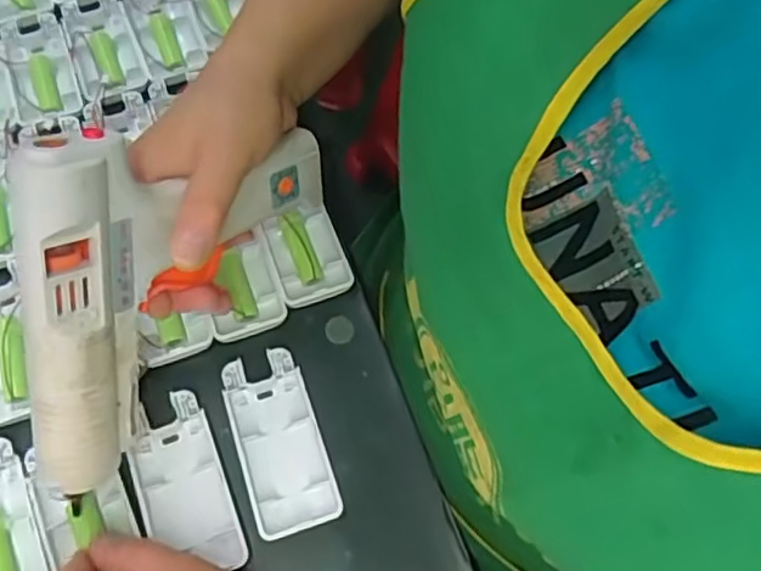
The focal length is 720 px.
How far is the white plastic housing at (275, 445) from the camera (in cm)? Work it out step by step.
Edges: (238, 360), (294, 534)
Real size ≈ 10.0 cm
Size in pixels = √((294 - 238)² + (534 - 360)²) = 183 px
Depth = focal length · real size / size in pixels = 720 · 10.0 / 183 = 39.3 cm
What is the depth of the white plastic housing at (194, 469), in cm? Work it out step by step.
Edges: (175, 391), (233, 570)
Real size ≈ 10.1 cm
Size in pixels = √((233 - 175)² + (570 - 391)²) = 188 px
Depth = focal length · real size / size in pixels = 720 · 10.1 / 188 = 38.7 cm
